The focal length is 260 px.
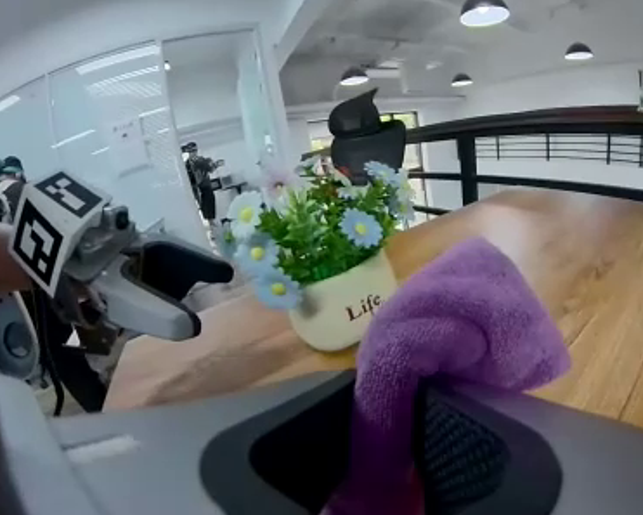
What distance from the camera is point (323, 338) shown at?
0.26 metres

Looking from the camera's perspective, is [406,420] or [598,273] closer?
[406,420]

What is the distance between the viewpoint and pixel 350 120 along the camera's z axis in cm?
105.2

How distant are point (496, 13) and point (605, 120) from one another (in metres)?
2.56

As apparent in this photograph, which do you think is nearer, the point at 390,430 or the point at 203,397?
the point at 390,430

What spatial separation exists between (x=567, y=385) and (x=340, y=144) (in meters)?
1.21

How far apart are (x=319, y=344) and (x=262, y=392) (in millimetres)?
192

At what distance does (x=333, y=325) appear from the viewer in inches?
9.92

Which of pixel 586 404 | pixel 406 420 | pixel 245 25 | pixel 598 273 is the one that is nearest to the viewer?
pixel 406 420

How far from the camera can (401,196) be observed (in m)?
0.25

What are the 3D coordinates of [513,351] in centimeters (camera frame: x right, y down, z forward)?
(7.1, 3.8, 8.0)

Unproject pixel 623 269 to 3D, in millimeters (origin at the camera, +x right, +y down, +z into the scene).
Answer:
(374, 23, 195)

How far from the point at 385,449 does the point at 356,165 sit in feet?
3.69

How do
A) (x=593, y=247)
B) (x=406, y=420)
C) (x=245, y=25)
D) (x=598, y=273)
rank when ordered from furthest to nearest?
(x=245, y=25), (x=593, y=247), (x=598, y=273), (x=406, y=420)

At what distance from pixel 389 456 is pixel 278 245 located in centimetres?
15.6

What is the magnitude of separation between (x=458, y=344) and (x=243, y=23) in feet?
10.78

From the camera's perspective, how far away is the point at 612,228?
0.28 meters

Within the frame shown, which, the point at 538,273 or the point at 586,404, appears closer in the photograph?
the point at 586,404

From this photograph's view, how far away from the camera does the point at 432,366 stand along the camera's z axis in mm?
83

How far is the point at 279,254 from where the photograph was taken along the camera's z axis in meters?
0.20

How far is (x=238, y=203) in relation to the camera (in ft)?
0.65

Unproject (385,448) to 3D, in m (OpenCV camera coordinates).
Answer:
(0.022, 0.076, 0.089)

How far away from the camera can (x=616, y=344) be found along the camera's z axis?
0.438 ft
